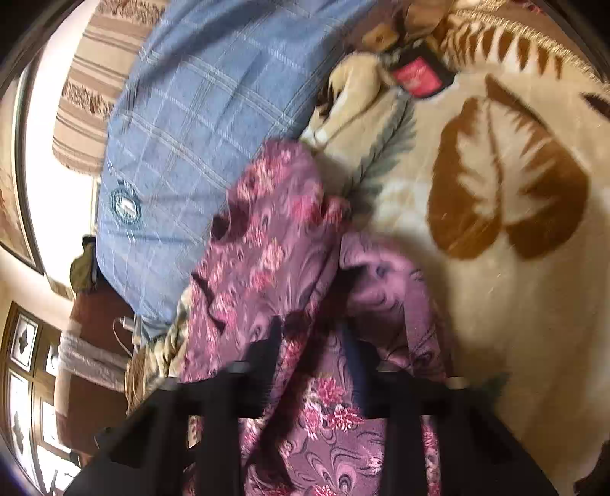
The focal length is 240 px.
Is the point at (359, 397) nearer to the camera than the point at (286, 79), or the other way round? The point at (359, 397), it seems.
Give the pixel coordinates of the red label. (418, 76)
